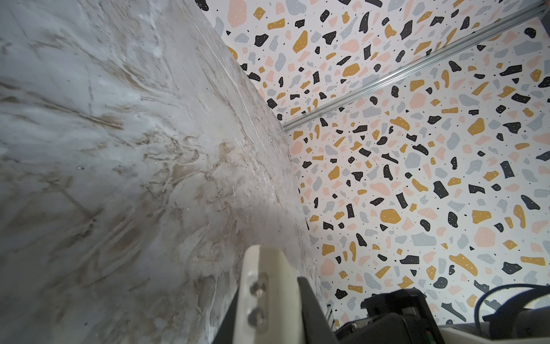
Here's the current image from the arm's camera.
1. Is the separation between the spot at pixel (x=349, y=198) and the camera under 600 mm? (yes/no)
No.
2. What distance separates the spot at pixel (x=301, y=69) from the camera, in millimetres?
685 mm.
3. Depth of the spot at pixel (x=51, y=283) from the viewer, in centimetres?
11.5 cm.
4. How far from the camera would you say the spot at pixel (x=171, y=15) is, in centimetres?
31.5 cm.
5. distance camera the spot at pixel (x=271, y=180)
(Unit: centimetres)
52.6 cm.
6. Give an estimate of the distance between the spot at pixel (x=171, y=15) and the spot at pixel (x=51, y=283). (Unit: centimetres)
37.0 cm.
